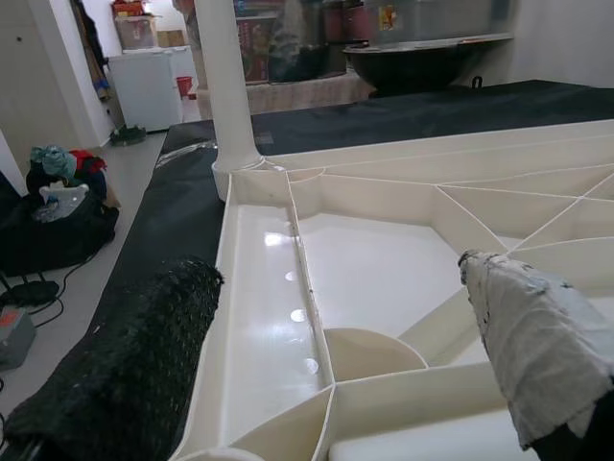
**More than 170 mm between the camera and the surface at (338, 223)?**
Yes.

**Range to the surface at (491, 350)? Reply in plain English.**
82 mm from the camera.

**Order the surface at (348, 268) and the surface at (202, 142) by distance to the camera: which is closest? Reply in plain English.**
The surface at (348, 268) is nearer the lens.

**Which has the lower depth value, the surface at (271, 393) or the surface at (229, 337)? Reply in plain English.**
The closer one is the surface at (271, 393).

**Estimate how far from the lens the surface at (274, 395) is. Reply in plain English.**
Roughly 178 mm from the viewpoint.

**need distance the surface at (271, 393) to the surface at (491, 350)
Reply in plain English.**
The distance is about 124 mm.

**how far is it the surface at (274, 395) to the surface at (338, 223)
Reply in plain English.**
About 173 mm.

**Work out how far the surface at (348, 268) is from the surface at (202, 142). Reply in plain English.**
The distance is about 415 mm.

